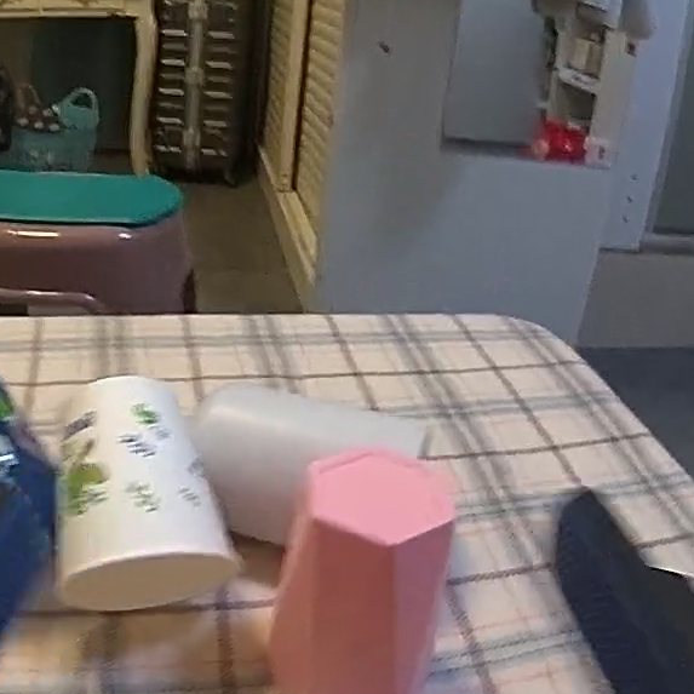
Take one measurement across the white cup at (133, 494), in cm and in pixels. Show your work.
Physical size ≈ 5.9 cm
Opposite edges: (58, 494), (212, 494)
Size in pixels = 212 − 58 = 154 px
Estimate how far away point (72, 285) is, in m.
0.819
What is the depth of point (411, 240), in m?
1.425
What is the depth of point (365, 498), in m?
0.231
